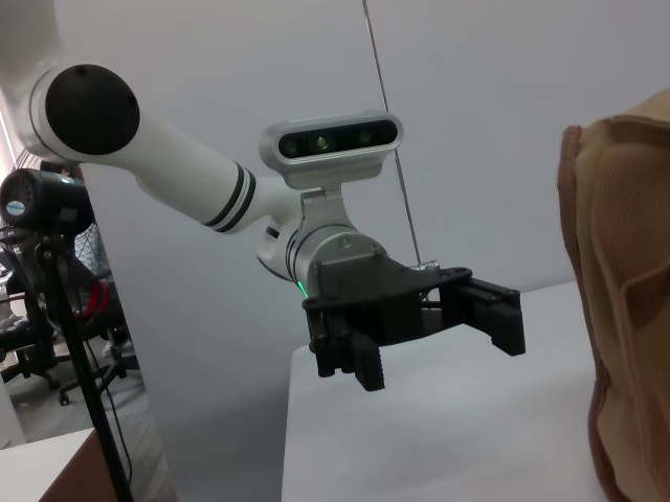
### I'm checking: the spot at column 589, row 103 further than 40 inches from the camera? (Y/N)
N

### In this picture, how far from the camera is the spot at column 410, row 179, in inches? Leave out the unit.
32.6

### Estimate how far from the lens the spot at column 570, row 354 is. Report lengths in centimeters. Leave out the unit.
62.2

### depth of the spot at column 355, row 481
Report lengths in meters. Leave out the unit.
0.470

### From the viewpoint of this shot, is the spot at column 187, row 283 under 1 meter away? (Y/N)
Y

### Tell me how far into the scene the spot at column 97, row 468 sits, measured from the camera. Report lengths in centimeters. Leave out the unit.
136.4

